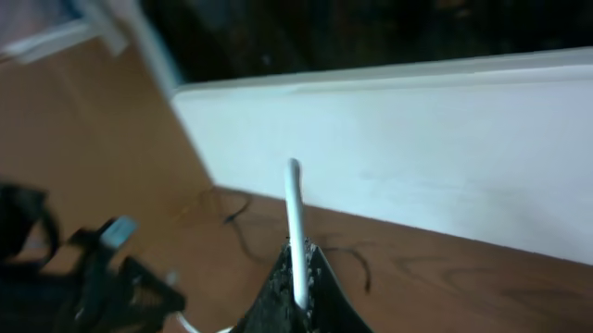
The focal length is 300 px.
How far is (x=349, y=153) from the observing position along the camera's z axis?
27.01 inches

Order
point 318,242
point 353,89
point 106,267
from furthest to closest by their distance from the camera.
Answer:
point 318,242 > point 353,89 > point 106,267

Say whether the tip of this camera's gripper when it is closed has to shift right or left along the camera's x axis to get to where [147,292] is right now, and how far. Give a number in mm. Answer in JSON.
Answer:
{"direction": "left", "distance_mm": 145}

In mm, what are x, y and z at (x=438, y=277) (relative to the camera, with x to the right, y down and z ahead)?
(290, 226, 597)

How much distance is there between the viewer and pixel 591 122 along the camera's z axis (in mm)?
415

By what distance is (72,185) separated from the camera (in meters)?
0.774

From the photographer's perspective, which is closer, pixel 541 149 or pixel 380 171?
pixel 541 149

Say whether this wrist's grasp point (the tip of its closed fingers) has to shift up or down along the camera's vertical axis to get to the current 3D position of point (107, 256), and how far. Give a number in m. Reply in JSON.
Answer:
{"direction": "down", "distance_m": 0.057}

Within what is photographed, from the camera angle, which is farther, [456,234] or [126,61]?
[126,61]

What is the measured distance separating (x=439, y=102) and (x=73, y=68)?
0.850m

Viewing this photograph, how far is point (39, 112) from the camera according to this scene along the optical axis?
707 mm

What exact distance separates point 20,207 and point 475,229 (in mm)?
718

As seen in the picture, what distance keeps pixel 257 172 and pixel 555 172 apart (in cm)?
70.6

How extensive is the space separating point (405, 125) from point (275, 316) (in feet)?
1.857

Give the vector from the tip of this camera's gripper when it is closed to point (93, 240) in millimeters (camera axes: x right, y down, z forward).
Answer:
(-216, 47, 227)

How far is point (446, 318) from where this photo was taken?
532 millimetres

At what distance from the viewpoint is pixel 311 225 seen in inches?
32.37

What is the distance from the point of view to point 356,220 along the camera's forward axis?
786 millimetres

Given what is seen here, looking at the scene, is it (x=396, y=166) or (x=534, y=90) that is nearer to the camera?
(x=534, y=90)

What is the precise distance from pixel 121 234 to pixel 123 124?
62.0 centimetres

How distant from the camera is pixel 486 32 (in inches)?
19.92

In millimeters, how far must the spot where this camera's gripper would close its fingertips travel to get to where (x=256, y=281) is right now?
678

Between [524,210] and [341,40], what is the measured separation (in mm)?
475

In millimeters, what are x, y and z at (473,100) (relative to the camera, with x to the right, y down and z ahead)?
(289, -104, 479)

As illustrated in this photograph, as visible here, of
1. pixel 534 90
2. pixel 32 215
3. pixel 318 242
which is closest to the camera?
pixel 32 215

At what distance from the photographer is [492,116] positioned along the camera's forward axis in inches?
18.79

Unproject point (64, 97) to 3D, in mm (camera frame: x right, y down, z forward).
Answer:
(-571, -168, 741)
